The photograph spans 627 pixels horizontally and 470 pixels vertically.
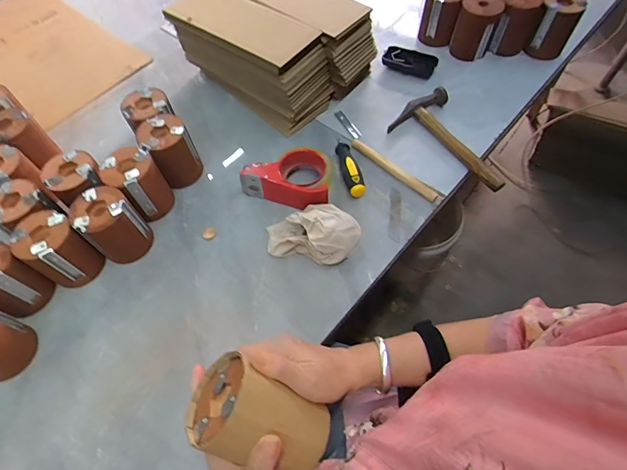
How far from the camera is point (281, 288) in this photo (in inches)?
23.18

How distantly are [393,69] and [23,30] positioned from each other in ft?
3.007

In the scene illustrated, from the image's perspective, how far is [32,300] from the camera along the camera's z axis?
56.6 cm

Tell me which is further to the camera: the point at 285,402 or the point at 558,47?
the point at 558,47

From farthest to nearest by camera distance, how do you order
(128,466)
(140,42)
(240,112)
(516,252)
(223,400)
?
(516,252) → (140,42) → (240,112) → (128,466) → (223,400)

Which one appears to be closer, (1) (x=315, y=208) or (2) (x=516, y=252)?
(1) (x=315, y=208)

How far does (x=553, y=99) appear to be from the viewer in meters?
1.665

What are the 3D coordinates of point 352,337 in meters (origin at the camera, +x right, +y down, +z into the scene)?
(0.129, 0.338, 1.267)

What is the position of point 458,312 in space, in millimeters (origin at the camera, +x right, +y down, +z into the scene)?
(516, 277, 1374)

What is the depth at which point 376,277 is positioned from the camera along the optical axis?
1.956 ft

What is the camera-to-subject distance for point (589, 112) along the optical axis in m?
1.616

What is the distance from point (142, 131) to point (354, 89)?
1.407 ft

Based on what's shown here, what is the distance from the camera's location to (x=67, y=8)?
992 millimetres

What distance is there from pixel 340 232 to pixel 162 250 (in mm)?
292

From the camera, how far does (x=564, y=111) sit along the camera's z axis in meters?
1.632

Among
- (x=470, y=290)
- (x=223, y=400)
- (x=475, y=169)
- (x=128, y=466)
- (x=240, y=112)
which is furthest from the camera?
(x=470, y=290)

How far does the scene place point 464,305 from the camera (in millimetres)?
1362

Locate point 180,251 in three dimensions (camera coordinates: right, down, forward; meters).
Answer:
(-0.217, 0.027, 0.629)

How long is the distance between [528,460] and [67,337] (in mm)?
589

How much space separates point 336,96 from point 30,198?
56.2cm

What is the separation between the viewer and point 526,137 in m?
1.772

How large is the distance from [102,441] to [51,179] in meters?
0.380

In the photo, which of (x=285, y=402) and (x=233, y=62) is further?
(x=233, y=62)
